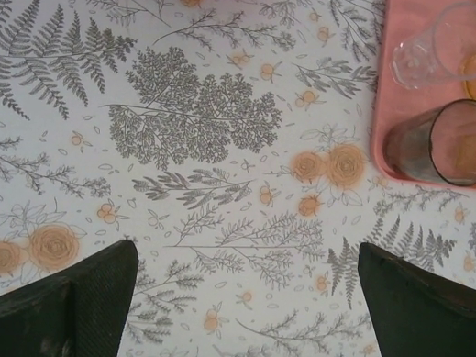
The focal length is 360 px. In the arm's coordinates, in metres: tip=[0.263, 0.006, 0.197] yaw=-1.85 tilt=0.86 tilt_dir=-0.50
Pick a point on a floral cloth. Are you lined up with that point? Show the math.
Floral cloth: at (178, 119)
Where the gripper would land if lowered vertically: (199, 216)
Gap right in the picture ~ -0.019 m
Gap up in the picture ~ 0.088 m
Picture right, in the arm's axes = (cos(yaw), sin(yaw)) = (cos(-1.85), sin(-1.85)) = (-0.276, -0.961)
Picture up, in the arm's axes = (-sin(yaw), cos(yaw)) = (0.961, -0.276)
Move = gap right * picture right + gap up * picture up = -0.019 * (-0.276, -0.961) + 0.088 * (0.961, -0.276) = (0.090, -0.006) m
Target = tip + move = (0.263, 0.006) + (0.090, -0.006) = (0.353, 0.000) m
Length of the move = sqrt(0.090**2 + (-0.006)**2) = 0.090 m
Lined up (within 0.02 m)? 0.090 >= 0.02, so no
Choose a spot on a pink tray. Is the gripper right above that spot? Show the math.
Pink tray: at (415, 3)
Where the gripper would land if lowered vertically: (199, 216)
Gap right in the picture ~ 0.219 m
Gap up in the picture ~ 0.215 m
Picture right, in the arm's axes = (cos(yaw), sin(yaw)) = (cos(-1.85), sin(-1.85)) = (-0.276, -0.961)
Picture up, in the arm's axes = (-sin(yaw), cos(yaw)) = (0.961, -0.276)
Move = gap right * picture right + gap up * picture up = 0.219 * (-0.276, -0.961) + 0.215 * (0.961, -0.276) = (0.146, -0.270) m
Target = tip + move = (0.263, 0.006) + (0.146, -0.270) = (0.409, -0.264) m
Length of the move = sqrt(0.146**2 + (-0.270)**2) = 0.307 m
Lined up (within 0.02 m)? 0.307 >= 0.02, so no
